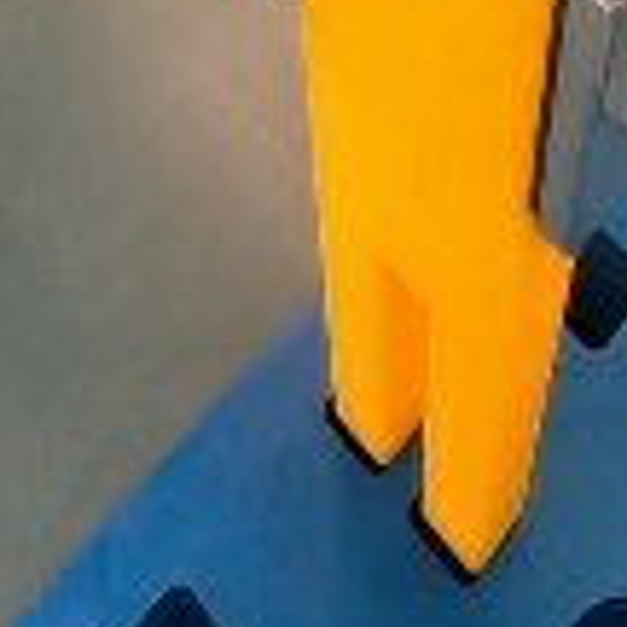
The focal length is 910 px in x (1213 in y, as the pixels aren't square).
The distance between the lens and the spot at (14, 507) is 30.3 centimeters.
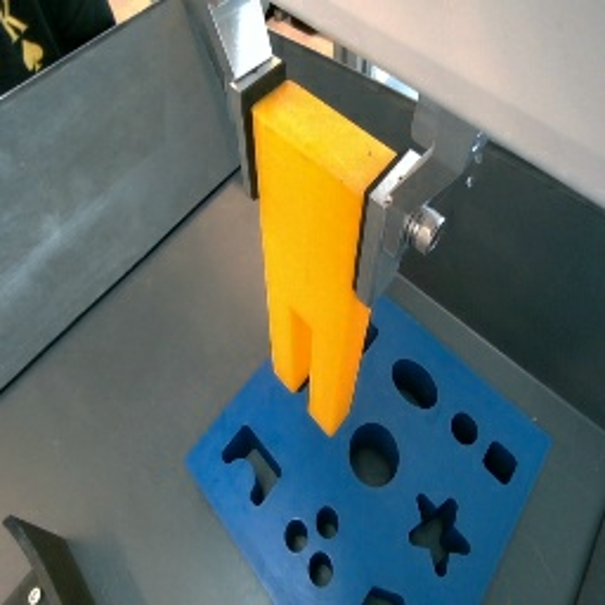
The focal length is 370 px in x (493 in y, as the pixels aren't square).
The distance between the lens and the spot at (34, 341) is 44.4 centimeters.
